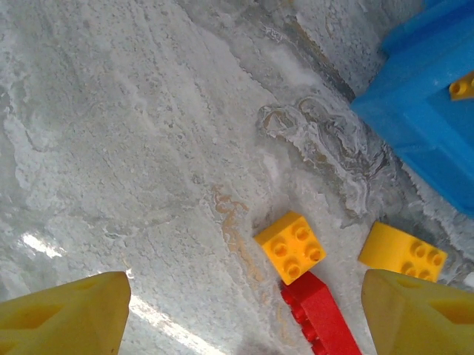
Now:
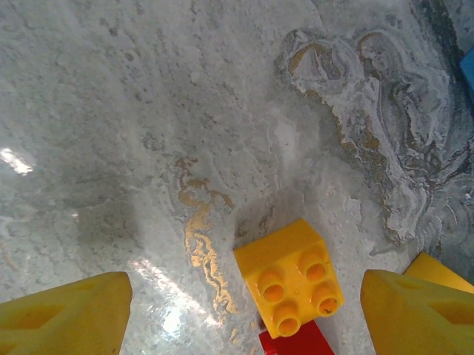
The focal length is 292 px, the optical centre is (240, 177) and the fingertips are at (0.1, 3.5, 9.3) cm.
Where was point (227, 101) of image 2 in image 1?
[234, 150]
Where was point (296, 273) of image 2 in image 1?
[292, 239]
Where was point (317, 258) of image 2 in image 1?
[302, 227]
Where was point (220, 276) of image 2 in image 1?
[248, 256]
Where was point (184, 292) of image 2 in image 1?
[228, 270]
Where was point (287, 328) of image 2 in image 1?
[294, 274]
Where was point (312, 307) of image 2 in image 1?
[305, 258]
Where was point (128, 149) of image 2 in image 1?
[184, 185]
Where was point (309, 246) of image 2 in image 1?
[297, 221]
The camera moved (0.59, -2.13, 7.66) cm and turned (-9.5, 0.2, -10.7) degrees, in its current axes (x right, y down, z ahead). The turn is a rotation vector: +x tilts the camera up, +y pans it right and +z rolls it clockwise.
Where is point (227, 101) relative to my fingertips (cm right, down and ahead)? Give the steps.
Same point in image 1: (234, 150)
Lens distortion: small
Corrected for the turn = (234, 150) rotated by (9.5, -0.2, 10.7) degrees = (243, 99)
Parallax in x = 243 - 227 = 16 px
Pixels from centre = 243 - 240 = 3 px
Depth = (focal length * move right - pixels from centre * move ahead) / parallax = (292 * 0.59 - 3 * 7.66) / 16 = (172.28 - 22.98) / 16 = 149.3 / 16 = 9.3 cm
Right of the camera = (x - centre x) * depth / focal length = (227 - 240) * 9.3 / 292 = -0.4 cm
Down from the camera = (y - centre y) * depth / focal length = (101 - 177) * 9.3 / 292 = -2.4 cm
Offset = (right, down, depth) - fingertips = (-0.4, -2.4, 9.3) - (0.1, 3.5, 9.3) = (-0.5, -5.9, 0.0) cm
If I closed now, would that point be between the fingertips? no
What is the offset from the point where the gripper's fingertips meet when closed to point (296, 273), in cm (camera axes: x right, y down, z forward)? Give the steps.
Same point in image 1: (292, 239)
Lens distortion: small
Corrected for the turn = (292, 239) rotated by (9.5, -0.2, 10.7) degrees = (282, 198)
Parallax in y = 198 - 273 = -75 px
Pixels from centre = 198 - 177 = 21 px
Depth = (focal length * move down - pixels from centre * move ahead) / parallax = (292 * (-2.13) - 21 * 7.66) / (-75) = (-621.96 - 160.86) / (-75) = -782.82 / (-75) = 10.4 cm
Right of the camera = (x - centre x) * depth / focal length = (296 - 240) * 10.4 / 292 = 2.0 cm
Down from the camera = (y - centre y) * depth / focal length = (273 - 177) * 10.4 / 292 = 3.4 cm
Offset = (right, down, depth) - fingertips = (2.0, 3.4, 10.4) - (0.1, 3.5, 9.3) = (1.9, -0.1, 1.1) cm
If I closed now, would that point be between the fingertips? maybe
